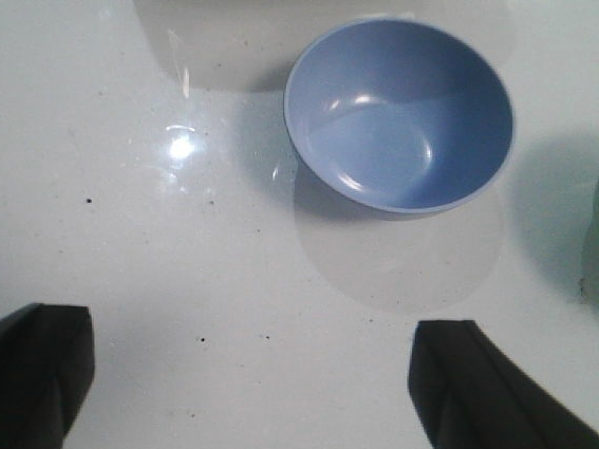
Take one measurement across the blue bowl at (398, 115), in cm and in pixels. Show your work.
Actual size ≈ 13.1 cm
Edges: (295, 64), (500, 166)
Size in pixels = √((500 − 295)² + (166 − 64)²) = 229 px
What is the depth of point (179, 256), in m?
0.321
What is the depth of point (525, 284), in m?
0.322
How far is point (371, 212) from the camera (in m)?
0.296
